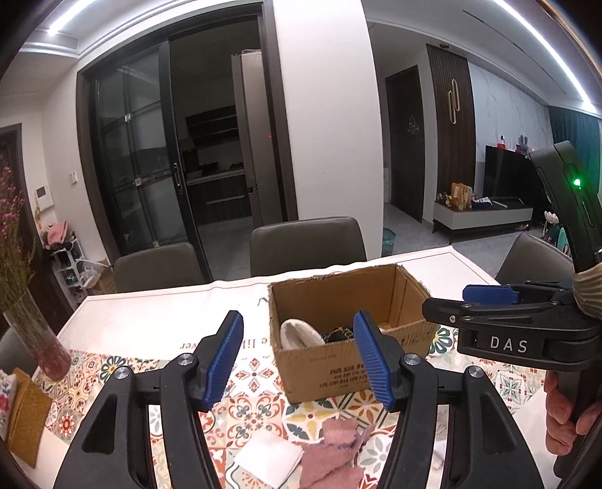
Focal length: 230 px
What's the depth of the point at (223, 173) in this frame?
1: 503.1 cm 2: 825.7 cm 3: 306.5 cm 4: 1355.4 cm
=> 3
What distance is the point at (361, 246) from the camera at?
1: 74.4 cm 2: 45.1 cm 3: 16.6 cm 4: 27.4 cm
=> 1
Report the depth value at the point at (300, 155).
1: 184.8 cm 2: 129.2 cm
=> 2
